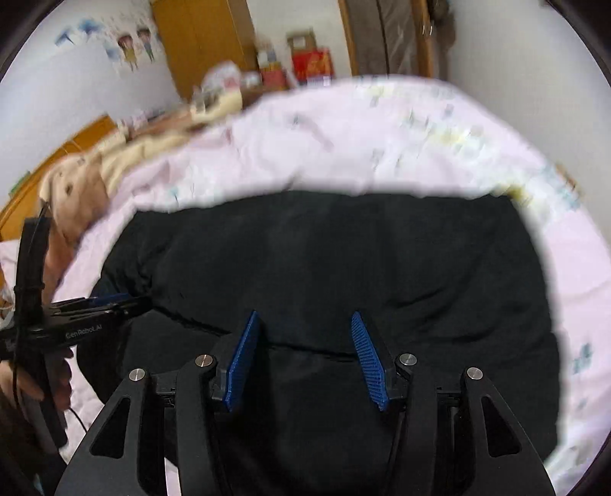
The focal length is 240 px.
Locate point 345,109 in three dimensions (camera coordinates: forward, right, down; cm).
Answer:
(61.0, 12.9, -44.8)

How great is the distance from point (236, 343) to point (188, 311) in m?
0.096

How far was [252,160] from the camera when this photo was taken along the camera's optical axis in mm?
473

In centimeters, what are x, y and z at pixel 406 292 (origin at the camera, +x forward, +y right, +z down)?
(12.5, 5.9, 2.1)

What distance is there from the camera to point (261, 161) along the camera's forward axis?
1.507ft

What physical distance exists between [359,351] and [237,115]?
1.037 metres

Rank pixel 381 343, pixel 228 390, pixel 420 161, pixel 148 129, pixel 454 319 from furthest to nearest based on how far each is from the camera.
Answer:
1. pixel 148 129
2. pixel 420 161
3. pixel 454 319
4. pixel 381 343
5. pixel 228 390

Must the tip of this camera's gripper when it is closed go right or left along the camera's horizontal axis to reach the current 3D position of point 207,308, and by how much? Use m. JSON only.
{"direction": "left", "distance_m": 0.068}

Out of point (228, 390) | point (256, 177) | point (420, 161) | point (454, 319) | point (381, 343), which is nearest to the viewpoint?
point (228, 390)

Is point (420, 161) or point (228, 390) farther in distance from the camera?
point (420, 161)

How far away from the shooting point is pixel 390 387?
0.062 meters

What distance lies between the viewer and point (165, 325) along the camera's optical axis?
0.154 metres

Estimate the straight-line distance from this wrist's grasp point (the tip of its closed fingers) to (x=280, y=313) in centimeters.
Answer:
1.8

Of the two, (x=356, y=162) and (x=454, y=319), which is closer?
(x=454, y=319)

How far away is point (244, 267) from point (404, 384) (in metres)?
0.124

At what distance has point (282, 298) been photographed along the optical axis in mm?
142

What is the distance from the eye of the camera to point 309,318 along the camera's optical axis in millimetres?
132

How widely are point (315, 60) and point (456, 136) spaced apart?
2.258 meters

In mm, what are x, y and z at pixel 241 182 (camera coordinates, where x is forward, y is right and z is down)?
(437, -123, -146)

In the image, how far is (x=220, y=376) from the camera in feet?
0.217

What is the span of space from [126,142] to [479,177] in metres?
1.075

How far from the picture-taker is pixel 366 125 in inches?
18.42

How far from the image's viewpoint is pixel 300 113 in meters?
0.648

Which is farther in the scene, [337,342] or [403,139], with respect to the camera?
[403,139]

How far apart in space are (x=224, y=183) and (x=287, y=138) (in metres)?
0.180

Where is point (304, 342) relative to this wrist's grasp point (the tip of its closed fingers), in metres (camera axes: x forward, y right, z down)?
(-0.003, -0.001, 0.012)

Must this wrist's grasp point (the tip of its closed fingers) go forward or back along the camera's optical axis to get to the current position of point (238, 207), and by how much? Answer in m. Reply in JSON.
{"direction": "forward", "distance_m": 0.058}
